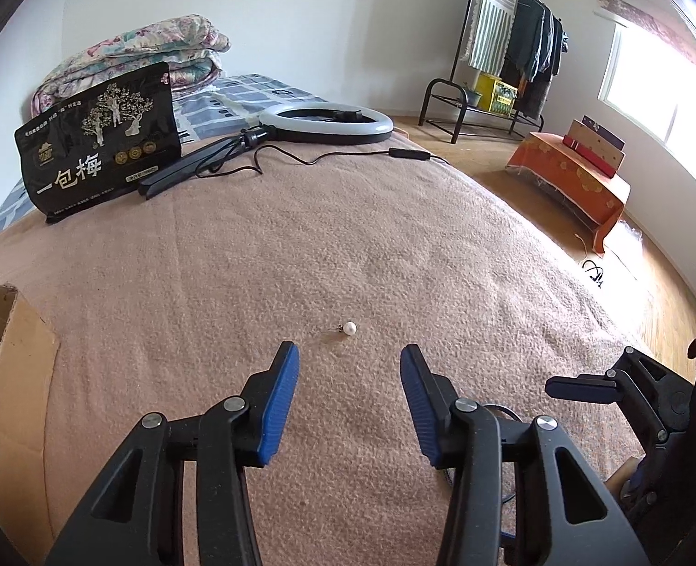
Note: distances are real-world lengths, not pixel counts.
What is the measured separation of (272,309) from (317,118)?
1.666ft

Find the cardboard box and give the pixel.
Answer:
(9, 356)

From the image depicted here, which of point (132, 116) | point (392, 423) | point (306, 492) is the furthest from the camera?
point (132, 116)

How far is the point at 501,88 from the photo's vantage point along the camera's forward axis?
1471 millimetres

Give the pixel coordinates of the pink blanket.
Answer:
(392, 246)

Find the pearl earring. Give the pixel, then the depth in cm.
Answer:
(348,329), 18.4 cm

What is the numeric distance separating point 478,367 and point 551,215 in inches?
54.86

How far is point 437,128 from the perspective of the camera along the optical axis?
175.4cm

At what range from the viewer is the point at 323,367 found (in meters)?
0.167

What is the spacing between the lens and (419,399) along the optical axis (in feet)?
0.287

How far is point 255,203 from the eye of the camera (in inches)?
10.92

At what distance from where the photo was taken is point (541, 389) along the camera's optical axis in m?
0.170

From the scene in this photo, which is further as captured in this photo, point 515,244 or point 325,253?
point 515,244

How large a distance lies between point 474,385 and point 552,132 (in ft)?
10.073

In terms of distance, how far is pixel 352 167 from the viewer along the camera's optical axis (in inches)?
14.21

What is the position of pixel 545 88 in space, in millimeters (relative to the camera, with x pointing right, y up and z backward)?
(1577, 1531, -1438)

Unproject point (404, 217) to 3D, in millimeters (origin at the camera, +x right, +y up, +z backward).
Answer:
(59, 68, -287)

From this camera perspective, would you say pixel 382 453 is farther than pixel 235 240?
No

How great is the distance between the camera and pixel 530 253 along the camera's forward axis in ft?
0.934

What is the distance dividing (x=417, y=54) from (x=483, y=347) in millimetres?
2131
